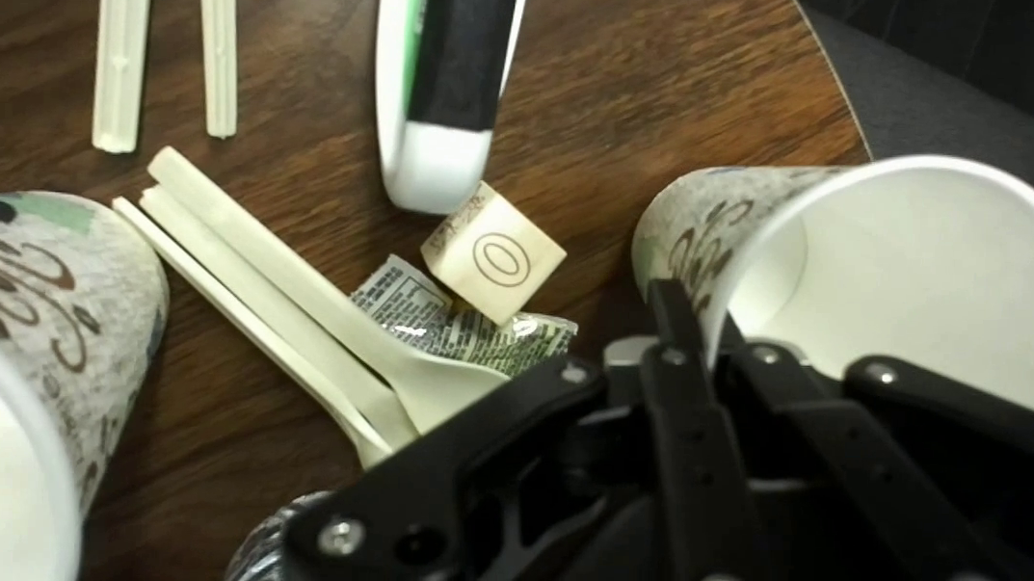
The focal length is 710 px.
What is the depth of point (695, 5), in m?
0.24
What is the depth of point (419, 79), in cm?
16.9
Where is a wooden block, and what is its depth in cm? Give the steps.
Position in the image: (499, 257)
Endpoints: (456, 294), (525, 216)
Apparent size = sqrt((525 - 456)**2 + (294 - 216)**2) = 104 px
True size ~ 3.2 cm
Distance = focal length * true size / apparent size = 710 * 3.2 / 104 = 21.8 cm
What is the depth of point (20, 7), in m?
0.19
